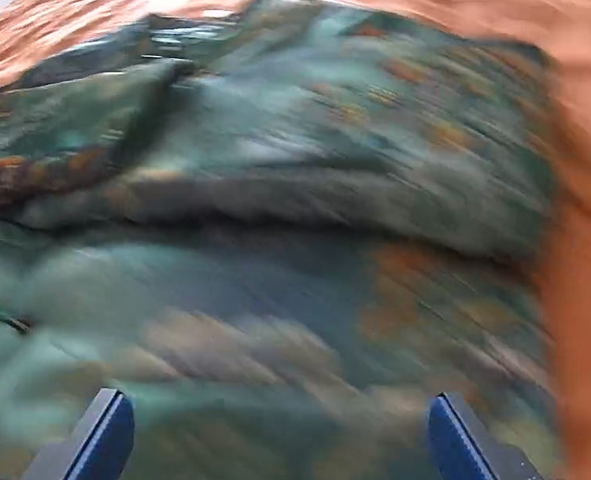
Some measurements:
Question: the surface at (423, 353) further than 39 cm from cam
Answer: No.

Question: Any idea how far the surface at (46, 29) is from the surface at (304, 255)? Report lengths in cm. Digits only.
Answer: 71.4

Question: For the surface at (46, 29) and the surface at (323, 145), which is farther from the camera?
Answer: surface at (46, 29)

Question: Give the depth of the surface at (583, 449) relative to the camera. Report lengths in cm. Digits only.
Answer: 16.0

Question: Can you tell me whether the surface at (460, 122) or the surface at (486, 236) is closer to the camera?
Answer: surface at (486, 236)

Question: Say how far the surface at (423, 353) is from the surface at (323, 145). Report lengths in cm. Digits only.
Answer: 12.8

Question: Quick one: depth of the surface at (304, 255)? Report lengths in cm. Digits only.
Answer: 22.9

